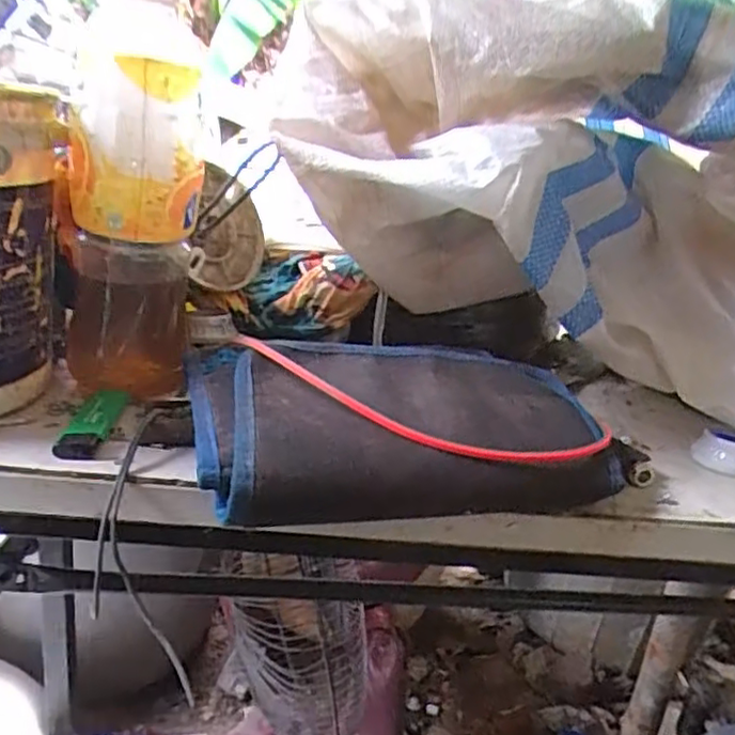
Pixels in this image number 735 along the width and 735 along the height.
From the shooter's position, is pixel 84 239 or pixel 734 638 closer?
pixel 84 239

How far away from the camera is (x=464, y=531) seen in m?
0.394

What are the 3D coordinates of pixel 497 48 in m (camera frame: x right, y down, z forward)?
(0.078, -0.191, 0.408)

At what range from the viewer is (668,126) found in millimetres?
425

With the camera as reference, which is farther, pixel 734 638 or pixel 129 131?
pixel 734 638

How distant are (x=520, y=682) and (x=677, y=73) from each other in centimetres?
108.5

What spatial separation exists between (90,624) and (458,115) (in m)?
0.843

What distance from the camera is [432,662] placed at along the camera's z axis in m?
1.247

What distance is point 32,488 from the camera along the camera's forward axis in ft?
1.211

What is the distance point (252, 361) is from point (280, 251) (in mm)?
209

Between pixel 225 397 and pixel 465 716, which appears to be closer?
pixel 225 397

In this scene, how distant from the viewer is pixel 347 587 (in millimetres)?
517

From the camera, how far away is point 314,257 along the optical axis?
553 mm

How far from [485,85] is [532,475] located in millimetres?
233

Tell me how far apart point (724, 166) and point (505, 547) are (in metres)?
0.310

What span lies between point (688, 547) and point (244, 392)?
277mm

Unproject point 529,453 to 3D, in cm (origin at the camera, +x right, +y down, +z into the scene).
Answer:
(8.6, 4.5, 36.1)

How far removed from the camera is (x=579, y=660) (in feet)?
3.853

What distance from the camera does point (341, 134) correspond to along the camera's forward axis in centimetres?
42.6

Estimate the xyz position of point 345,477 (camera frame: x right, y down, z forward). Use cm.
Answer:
(-1.1, 5.4, 34.0)

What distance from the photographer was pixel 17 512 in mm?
374

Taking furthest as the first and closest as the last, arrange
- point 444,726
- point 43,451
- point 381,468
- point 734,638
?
point 734,638 → point 444,726 → point 43,451 → point 381,468

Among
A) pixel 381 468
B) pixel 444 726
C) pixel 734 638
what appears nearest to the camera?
pixel 381 468
